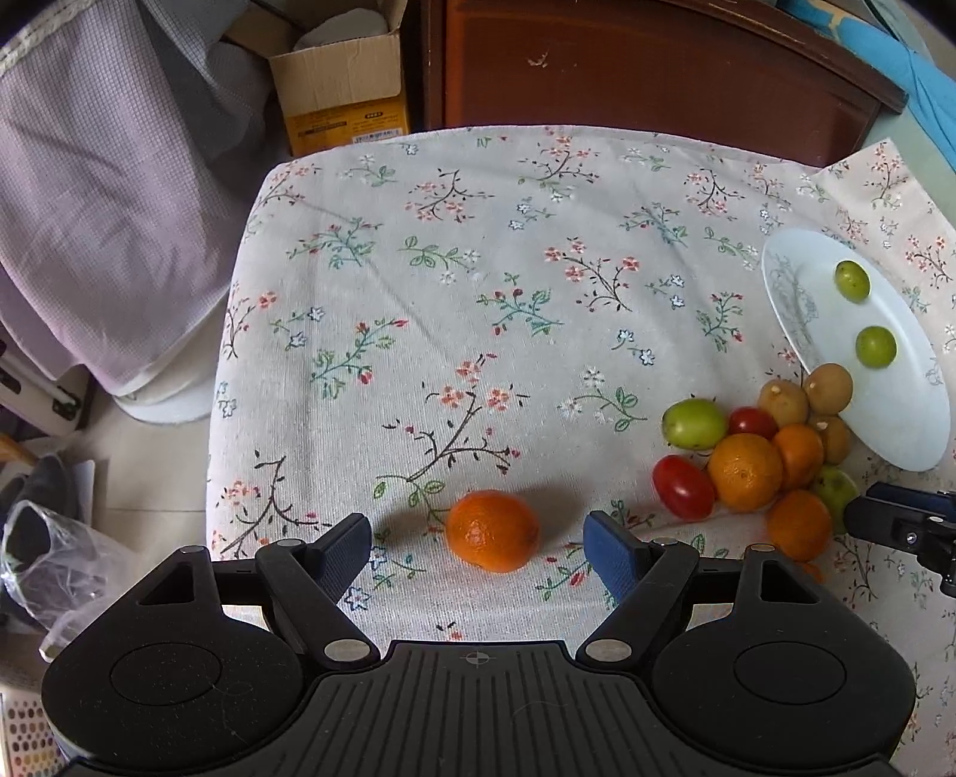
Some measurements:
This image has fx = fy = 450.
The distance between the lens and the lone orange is 14.5 cm.
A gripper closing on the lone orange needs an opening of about 3.3 cm.
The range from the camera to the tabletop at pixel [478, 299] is 22.6 cm.
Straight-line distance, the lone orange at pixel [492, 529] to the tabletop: 12.7 cm.
